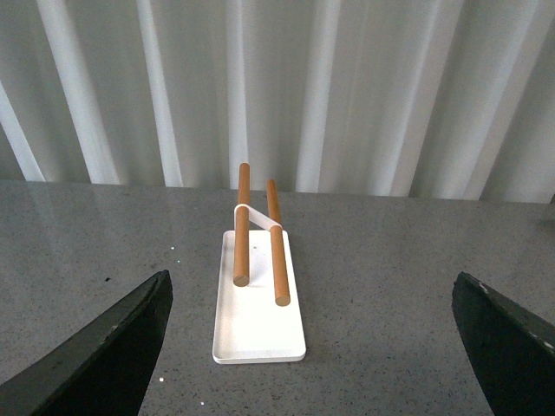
> How long is a straight line from the fingertips to the white tray at <255, 329>?
34.2 centimeters.
